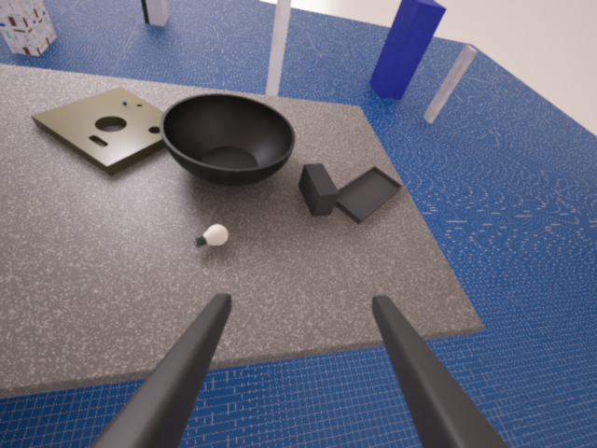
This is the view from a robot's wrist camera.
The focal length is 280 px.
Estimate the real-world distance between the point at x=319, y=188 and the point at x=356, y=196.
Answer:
109 millimetres
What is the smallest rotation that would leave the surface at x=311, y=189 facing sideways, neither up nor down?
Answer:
1 deg
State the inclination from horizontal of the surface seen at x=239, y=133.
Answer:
42 deg
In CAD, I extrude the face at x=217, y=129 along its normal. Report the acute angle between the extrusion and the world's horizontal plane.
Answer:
45 deg
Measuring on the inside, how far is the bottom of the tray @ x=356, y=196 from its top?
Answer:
10 millimetres
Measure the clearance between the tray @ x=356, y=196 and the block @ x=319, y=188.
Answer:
10 millimetres
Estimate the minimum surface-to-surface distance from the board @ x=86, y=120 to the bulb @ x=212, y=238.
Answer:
180 millimetres
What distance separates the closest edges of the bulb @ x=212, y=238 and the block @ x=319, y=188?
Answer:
139 millimetres
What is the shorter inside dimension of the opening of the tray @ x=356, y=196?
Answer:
64 millimetres
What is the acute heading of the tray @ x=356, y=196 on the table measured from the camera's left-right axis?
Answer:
46 deg
